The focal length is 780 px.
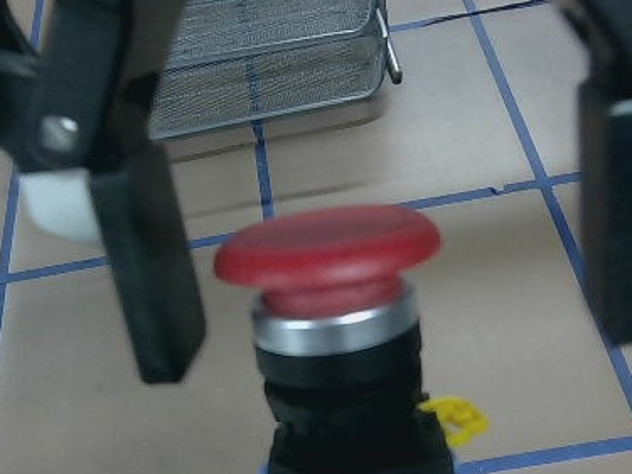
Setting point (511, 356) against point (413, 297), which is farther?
point (511, 356)

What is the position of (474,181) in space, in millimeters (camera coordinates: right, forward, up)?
(138, 685, 48)

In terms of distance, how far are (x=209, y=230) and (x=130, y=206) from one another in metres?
0.569

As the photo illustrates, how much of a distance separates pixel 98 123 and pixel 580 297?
54.3 centimetres

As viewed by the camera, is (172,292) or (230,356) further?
(230,356)

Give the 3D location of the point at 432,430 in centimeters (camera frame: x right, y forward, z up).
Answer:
(2.0, 13.6, -3.4)

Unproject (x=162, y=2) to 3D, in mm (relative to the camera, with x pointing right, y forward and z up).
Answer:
(-22, 113, 34)

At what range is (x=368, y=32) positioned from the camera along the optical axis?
792 millimetres

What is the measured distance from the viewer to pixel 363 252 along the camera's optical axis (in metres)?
0.120

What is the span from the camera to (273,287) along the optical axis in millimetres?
120

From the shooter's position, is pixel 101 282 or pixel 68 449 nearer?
pixel 68 449

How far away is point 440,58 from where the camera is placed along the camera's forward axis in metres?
0.788

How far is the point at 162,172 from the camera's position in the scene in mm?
129

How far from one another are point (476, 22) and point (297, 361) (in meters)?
0.750

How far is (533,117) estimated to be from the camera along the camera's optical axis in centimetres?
72.4

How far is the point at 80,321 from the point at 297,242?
55.6cm

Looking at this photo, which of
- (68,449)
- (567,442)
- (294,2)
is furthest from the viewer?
(294,2)

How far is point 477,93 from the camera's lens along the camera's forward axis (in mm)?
751

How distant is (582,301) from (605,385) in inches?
2.83

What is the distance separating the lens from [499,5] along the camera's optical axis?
32.48 inches

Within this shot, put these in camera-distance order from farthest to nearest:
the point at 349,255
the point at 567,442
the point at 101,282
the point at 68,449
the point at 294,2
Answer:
1. the point at 294,2
2. the point at 101,282
3. the point at 68,449
4. the point at 567,442
5. the point at 349,255

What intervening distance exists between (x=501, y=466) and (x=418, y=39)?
0.455 metres

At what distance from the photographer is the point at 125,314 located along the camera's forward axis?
0.434 ft
